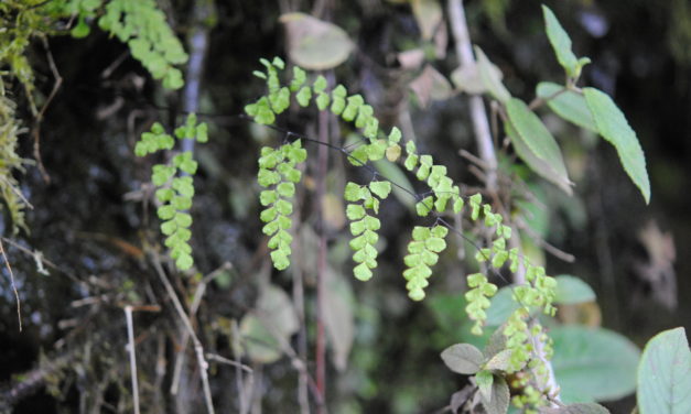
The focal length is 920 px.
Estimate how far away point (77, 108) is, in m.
0.469
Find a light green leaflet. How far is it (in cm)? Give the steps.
Location: (619, 137)
Edges: (591, 88), (649, 202)
Size in pixels = √((649 − 591)² + (202 − 88)²) = 128 px
Actual size ≈ 5.2 cm
Depth = focal length × actual size ÷ size in pixels = 920 × 5.2 ÷ 128 = 37.4 cm
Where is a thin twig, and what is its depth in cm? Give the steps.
Location: (43, 111)
Edges: (43, 180), (46, 39)
Size in pixels = √((46 − 43)² + (180 − 39)²) = 141 px
Actual size ≈ 6.3 cm
Depth = focal length × actual size ÷ size in pixels = 920 × 6.3 ÷ 141 = 41.1 cm
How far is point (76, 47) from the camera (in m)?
0.456
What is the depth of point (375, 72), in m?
0.528
